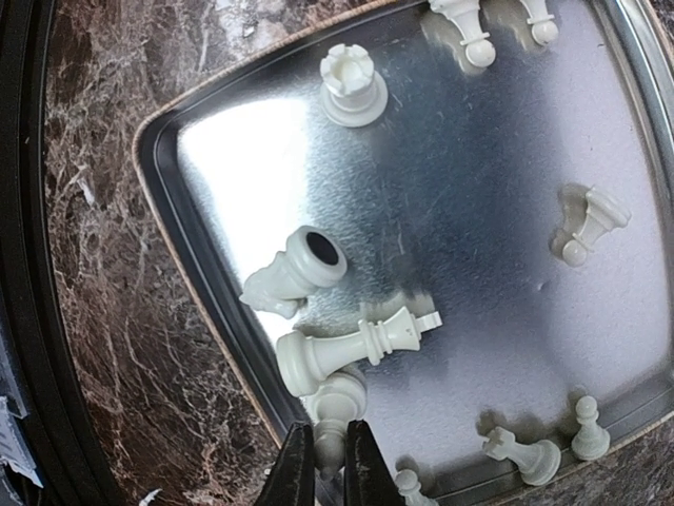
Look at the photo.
Prompt: Which is at a greater distance from the camera, point column 31, row 90 or point column 607, row 130?
1. point column 607, row 130 2. point column 31, row 90
Response: 2

Prompt: I need to know if point column 74, row 46 is closer than 0.05 meters to the camera.
1. No 2. Yes
Response: 1

Prompt: Estimate the real-world distance between point column 607, row 130 and point column 434, row 101.
1. 0.116 meters 2. 0.058 meters
Response: 2

